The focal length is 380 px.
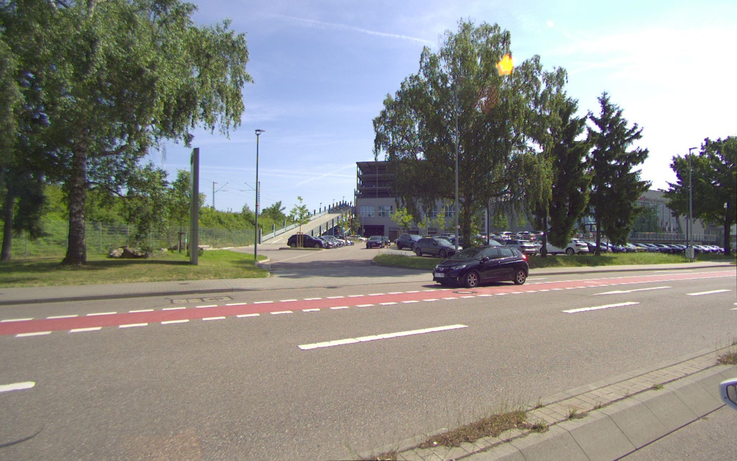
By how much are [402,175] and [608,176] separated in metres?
17.9

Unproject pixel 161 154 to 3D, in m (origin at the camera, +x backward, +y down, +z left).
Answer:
(-16.83, -3.38, 9.35)

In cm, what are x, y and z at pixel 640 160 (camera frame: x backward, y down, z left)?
(-3006, -554, -2137)

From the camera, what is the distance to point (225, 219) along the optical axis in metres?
62.1

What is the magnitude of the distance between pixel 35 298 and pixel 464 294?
1179 cm

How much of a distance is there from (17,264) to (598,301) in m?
21.5

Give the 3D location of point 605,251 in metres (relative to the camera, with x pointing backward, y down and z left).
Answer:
(-33.72, 1.53, -20.94)

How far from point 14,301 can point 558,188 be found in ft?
91.0

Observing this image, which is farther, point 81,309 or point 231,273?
point 231,273

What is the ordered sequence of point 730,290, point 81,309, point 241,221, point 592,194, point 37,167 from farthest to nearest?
point 241,221
point 592,194
point 37,167
point 730,290
point 81,309

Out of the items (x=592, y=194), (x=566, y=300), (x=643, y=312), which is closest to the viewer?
(x=643, y=312)

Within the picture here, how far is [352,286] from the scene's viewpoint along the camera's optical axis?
13.3 meters

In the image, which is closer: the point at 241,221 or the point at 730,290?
the point at 730,290

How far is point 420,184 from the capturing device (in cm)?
2422

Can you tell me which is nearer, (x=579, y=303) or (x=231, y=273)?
(x=579, y=303)

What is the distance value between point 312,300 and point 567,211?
23685 mm

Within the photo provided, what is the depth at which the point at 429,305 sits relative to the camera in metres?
9.13

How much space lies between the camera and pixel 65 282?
40.8ft

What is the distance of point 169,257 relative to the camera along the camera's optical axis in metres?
20.1

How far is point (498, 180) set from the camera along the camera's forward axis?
79.8ft

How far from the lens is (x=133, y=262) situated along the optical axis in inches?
672

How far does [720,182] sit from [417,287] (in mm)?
47616

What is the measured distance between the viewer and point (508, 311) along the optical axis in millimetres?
8223
